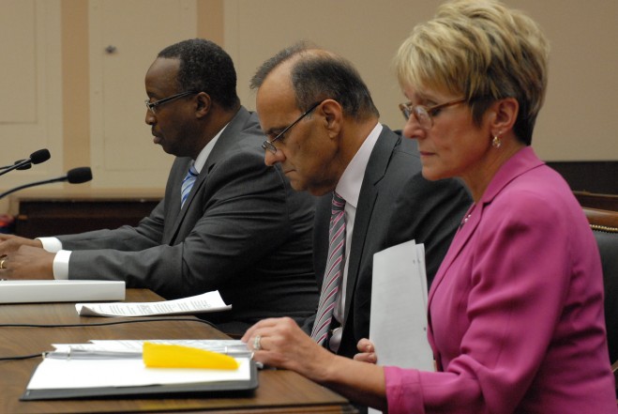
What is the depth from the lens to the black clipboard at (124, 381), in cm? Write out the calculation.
Opposite edges: (29, 380), (257, 377)
Physical size across the view ≈ 33.3 cm
Apparent size = sqrt((257 - 29)^2 + (380 - 377)^2) = 228 px
Focal length ≈ 1790 px
Depth = focal length * physical size / apparent size = 1790 * 33.3 / 228 = 261.4 cm
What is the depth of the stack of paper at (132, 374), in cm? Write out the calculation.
Opposite edges: (31, 375), (256, 366)
Physical size across the view ≈ 34.7 cm
Apparent size = sqrt((256 - 31)^2 + (375 - 366)^2) = 225 px
Depth = focal length * physical size / apparent size = 1790 * 34.7 / 225 = 276.1 cm
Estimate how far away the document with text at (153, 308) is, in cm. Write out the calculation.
Opposite edges: (77, 313), (224, 301)
Physical size across the view ≈ 36.2 cm
Apparent size = sqrt((224 - 77)^2 + (313 - 301)^2) = 147 px
Depth = focal length * physical size / apparent size = 1790 * 36.2 / 147 = 440.8 cm
